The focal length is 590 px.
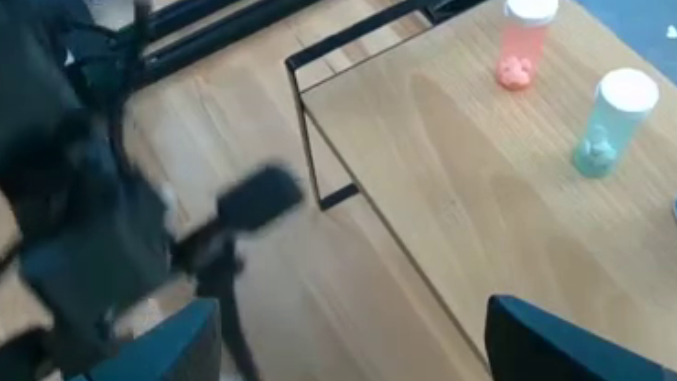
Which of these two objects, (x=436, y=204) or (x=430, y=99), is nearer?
(x=436, y=204)

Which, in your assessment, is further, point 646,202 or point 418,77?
point 418,77

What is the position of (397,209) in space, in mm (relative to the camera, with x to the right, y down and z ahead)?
(34, 11, 343)

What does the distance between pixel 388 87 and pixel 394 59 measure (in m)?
0.024

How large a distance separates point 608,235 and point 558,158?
0.177ft

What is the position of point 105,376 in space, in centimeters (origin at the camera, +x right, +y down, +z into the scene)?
(-2.9, 2.3, 7.1)

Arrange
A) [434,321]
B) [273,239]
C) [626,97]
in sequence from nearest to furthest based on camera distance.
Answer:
[626,97] < [434,321] < [273,239]

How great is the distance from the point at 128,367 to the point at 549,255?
0.286 m

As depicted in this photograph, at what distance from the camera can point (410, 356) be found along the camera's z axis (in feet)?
1.466

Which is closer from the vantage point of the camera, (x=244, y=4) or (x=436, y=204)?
(x=436, y=204)

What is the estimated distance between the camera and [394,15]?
0.401 m

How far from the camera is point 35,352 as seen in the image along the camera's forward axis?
26.1 cm

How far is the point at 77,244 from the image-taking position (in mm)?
245

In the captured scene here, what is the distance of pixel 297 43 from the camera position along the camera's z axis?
2.041 feet

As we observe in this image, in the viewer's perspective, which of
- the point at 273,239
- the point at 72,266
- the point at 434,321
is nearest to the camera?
the point at 72,266

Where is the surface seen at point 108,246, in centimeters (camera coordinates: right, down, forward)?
(-9.8, 2.4, 24.8)

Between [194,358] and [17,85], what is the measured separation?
0.554 feet

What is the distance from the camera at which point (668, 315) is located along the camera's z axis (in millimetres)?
302

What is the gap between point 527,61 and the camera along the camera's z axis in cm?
36.6

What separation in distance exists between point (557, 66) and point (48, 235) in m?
0.316

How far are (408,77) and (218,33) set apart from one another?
0.297 meters

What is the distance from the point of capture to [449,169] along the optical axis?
1.167 feet

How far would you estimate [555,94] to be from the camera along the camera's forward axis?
0.380 metres
